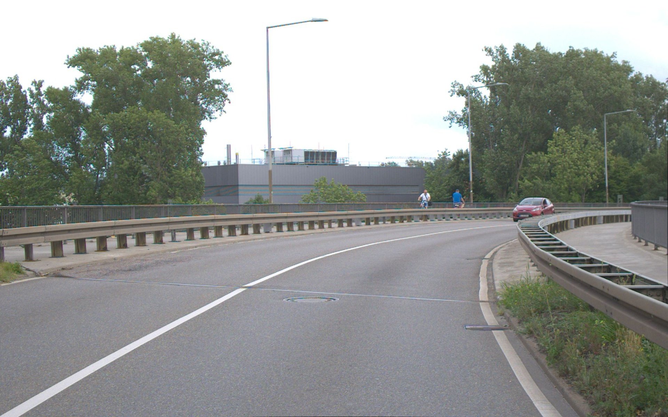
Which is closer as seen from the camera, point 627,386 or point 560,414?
point 627,386

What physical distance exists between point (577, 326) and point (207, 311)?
16.8 ft

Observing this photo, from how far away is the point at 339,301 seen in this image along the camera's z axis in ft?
54.3

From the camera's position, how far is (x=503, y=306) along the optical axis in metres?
15.8

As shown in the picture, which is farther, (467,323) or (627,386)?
(467,323)

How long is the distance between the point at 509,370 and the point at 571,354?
622 millimetres

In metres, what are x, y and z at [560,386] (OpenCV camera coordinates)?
(1.81, 1.43, 9.43)

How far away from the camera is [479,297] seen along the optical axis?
17.1 m

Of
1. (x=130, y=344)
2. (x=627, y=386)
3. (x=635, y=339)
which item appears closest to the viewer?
(x=627, y=386)

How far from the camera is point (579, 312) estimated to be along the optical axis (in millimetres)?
12798

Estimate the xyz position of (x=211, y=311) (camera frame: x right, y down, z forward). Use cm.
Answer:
(-150, 132, 1480)

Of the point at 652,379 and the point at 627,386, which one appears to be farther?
the point at 652,379

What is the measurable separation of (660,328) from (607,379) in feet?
1.72

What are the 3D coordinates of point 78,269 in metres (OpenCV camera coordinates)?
(-4.36, 1.12, 20.57)

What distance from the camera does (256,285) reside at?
60.4 feet

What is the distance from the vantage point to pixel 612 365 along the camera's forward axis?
8.76 meters

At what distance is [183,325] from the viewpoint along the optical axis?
13.3m

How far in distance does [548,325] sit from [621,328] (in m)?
2.25

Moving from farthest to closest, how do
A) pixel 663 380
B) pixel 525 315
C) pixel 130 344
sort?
pixel 525 315 > pixel 130 344 > pixel 663 380

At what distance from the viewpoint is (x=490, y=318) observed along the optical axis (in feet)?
47.4

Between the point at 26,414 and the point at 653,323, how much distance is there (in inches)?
176

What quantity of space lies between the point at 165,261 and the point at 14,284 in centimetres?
609

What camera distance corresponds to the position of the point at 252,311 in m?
14.8
